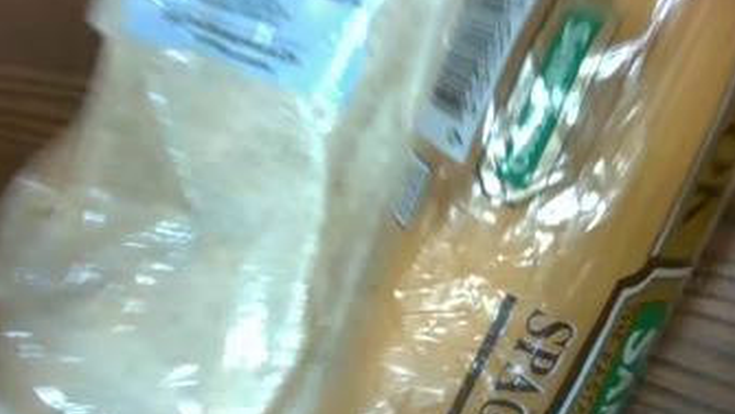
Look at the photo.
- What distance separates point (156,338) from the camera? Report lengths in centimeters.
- I'd estimate 20.7 centimeters.
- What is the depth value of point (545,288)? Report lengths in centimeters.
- Point (545,288) sits about 11.0 centimeters away.
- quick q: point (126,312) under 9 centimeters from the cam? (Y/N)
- N
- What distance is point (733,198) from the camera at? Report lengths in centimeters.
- It's roughly 14.4 centimeters from the lens.
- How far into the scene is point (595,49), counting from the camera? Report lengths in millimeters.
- Close to 103 millimeters.
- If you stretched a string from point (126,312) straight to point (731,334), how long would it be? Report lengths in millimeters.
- Looks like 163 millimeters.
